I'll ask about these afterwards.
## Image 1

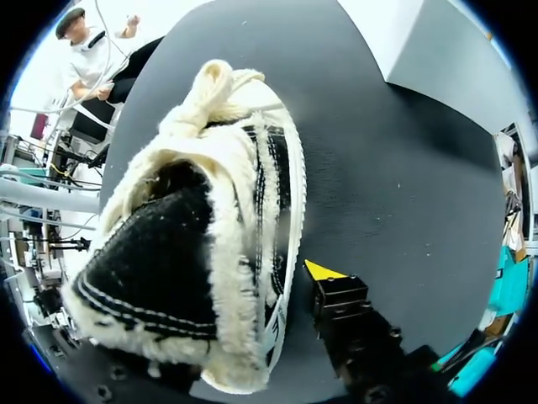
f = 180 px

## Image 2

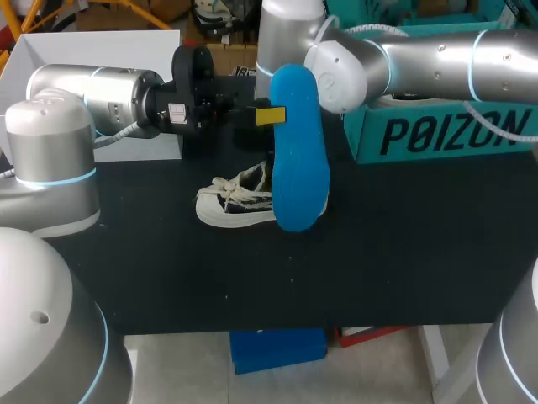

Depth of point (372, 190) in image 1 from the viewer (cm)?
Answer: 12.8 cm
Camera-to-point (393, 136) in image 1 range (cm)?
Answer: 12.8 cm
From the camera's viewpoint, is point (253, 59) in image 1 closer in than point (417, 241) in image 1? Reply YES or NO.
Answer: NO
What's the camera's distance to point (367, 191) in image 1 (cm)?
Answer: 12.8 cm
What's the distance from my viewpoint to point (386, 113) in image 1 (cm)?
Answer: 13.1 cm
